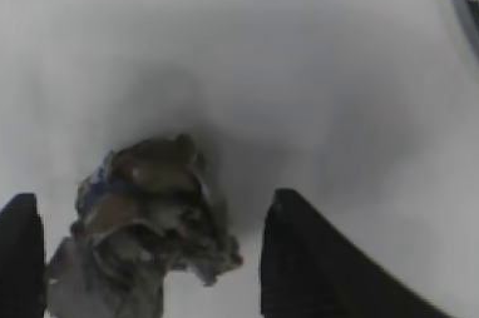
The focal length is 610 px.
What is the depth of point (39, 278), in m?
0.111
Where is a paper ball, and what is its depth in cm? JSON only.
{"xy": [142, 256], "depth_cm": 11.2}
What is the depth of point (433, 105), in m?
0.123
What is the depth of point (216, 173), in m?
0.133
